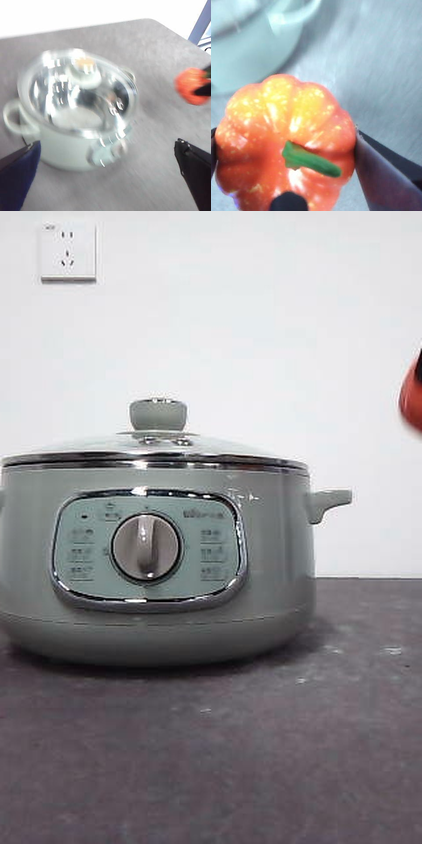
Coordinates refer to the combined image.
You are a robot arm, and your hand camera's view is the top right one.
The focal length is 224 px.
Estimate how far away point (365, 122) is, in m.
0.30
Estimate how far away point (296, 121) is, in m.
0.11
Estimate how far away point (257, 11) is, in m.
0.21
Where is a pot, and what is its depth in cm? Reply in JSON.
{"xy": [222, 52], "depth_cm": 22.3}
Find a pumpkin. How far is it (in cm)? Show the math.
Position in the image: (286, 141)
Opposite edges: (216, 142), (355, 142)
Size in the image = 355 - 216 = 139 px
Physical size ≈ 7.4 cm
Distance from the camera = focal length × physical size / size in the image = 224 × 7.4 / 139 = 11.9 cm
